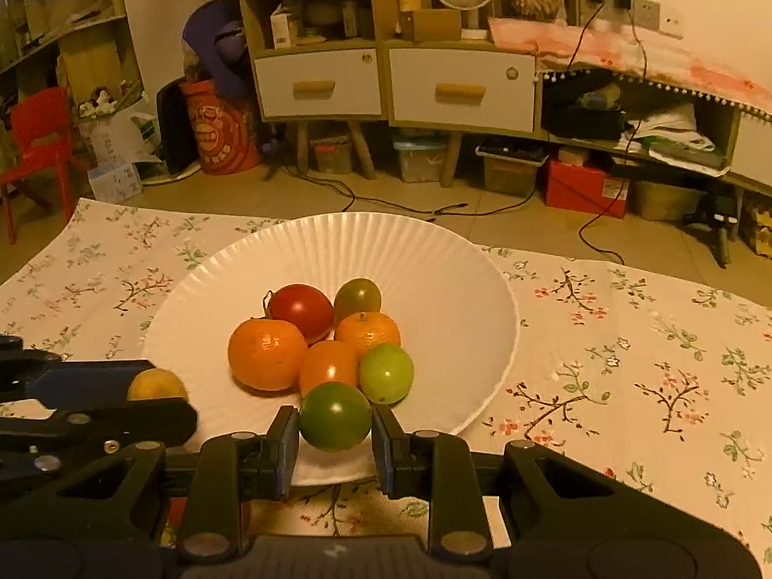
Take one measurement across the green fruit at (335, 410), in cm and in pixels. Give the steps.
Physical size ≈ 2.4 cm
Edge pixels: (335, 381), (335, 452)
Size in the image = 452 − 381 = 71 px
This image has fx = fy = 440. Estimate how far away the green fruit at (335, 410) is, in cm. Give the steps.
Depth = focal length × physical size ÷ size in the image = 440 × 2.4 ÷ 71 = 14.9 cm
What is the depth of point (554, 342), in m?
0.248
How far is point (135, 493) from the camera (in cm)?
6.8
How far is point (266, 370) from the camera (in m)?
0.221
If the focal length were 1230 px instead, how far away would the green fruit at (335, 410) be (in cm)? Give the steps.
Depth = focal length × physical size ÷ size in the image = 1230 × 2.4 ÷ 71 = 41.6 cm
